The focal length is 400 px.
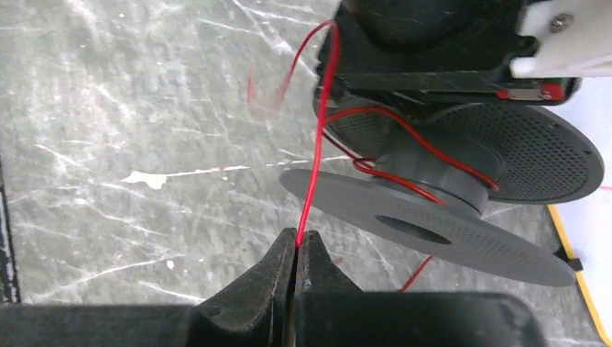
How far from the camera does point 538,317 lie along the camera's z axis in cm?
42.7

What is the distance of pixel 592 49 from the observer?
4.09 inches

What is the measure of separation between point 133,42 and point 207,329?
1.284 feet

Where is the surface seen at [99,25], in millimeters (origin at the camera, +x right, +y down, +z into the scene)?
(-188, -135, 370)

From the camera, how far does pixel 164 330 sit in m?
0.032

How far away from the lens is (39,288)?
14.34 inches

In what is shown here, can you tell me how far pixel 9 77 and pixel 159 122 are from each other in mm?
134

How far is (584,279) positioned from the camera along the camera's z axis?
40.4 cm

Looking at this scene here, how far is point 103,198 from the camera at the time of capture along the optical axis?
1.217 feet

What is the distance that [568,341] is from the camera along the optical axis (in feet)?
1.418

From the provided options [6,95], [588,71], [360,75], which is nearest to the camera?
[588,71]

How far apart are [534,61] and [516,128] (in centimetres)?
11.0

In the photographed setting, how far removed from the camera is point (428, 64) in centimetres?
13.6

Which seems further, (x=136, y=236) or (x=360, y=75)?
(x=136, y=236)

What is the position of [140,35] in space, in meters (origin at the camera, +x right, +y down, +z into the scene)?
(-0.153, -0.127, 0.374)

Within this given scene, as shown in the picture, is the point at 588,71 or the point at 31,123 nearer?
the point at 588,71

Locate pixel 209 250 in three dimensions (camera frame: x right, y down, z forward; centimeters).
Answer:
(-9.3, 7.4, 38.3)

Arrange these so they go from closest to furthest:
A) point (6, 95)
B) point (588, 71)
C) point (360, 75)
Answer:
1. point (588, 71)
2. point (360, 75)
3. point (6, 95)

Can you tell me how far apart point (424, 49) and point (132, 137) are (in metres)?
0.310

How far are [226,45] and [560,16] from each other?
31.8 centimetres

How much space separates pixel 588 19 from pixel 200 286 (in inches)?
14.23

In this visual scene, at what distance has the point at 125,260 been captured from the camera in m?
0.373
